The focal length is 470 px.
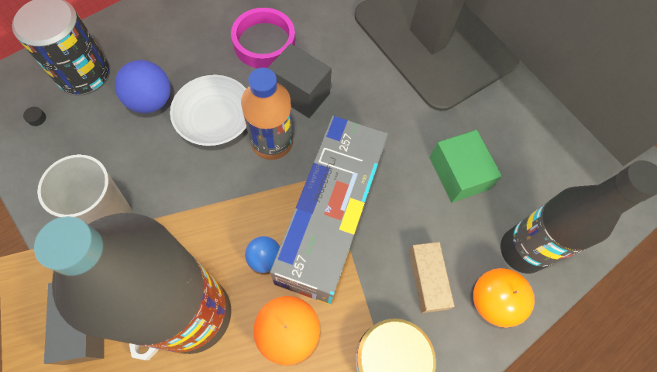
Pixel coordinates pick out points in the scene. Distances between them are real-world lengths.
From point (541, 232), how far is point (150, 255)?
1.256 ft

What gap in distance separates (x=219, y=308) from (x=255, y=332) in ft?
0.159

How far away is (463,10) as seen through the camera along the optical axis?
0.719m

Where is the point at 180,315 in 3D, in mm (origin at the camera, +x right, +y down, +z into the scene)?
(-113, 99, 358)

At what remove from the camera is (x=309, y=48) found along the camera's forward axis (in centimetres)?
69.3

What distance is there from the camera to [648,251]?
1.422 meters

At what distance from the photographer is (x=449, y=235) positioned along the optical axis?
0.592m

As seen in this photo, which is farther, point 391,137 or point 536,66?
point 391,137

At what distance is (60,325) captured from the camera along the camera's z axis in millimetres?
489

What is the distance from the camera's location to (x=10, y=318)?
0.533 metres

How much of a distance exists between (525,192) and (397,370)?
0.955ft

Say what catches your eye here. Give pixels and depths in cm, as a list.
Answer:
- box (431, 277): 54.3 cm
- can (61, 45): 56.0 cm
- ball (142, 86): 58.5 cm

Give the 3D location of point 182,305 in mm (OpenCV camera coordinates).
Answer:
(-110, 90, 351)

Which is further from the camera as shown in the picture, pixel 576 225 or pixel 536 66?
pixel 536 66

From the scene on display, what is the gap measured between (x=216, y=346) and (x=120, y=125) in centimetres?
32.2

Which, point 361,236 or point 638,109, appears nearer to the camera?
point 638,109

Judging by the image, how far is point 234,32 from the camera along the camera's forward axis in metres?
0.668

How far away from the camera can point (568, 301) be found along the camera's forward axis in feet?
1.855
